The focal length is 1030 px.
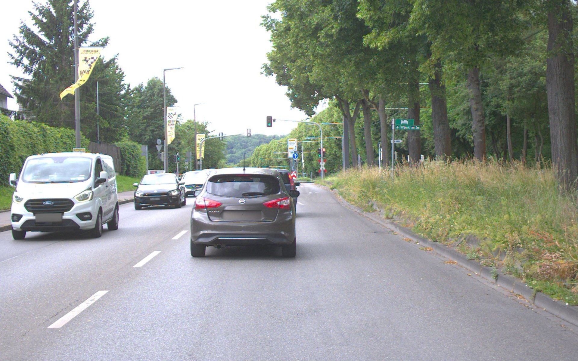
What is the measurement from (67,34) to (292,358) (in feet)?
229

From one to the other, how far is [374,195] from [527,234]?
22.3 m

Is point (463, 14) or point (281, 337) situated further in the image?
point (463, 14)

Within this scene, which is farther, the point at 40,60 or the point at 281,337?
the point at 40,60

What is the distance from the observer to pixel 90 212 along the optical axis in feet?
76.3

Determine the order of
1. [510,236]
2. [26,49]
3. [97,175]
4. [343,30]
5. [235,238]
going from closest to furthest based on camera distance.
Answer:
1. [510,236]
2. [235,238]
3. [97,175]
4. [343,30]
5. [26,49]

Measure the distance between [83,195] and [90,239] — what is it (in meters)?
1.04

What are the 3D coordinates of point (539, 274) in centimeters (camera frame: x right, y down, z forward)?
(303, 116, 1238)

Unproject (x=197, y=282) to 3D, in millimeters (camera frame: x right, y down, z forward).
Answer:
(-1204, 1397, 13803)

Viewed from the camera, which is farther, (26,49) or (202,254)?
(26,49)

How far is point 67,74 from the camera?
7539 centimetres

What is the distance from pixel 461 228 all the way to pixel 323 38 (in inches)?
655

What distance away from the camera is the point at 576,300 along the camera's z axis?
35.0 feet

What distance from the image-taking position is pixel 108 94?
78.3 meters

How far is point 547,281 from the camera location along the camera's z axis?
1184cm

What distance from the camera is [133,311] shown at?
1098 centimetres

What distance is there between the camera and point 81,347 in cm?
875

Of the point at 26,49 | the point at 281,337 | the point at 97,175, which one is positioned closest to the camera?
the point at 281,337

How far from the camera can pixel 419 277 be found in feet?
47.3

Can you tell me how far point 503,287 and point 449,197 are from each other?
393 inches

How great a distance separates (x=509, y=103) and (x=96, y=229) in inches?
2191

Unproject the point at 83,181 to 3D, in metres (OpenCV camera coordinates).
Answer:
(-4.72, 0.11, 23.90)

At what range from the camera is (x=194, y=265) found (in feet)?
53.1
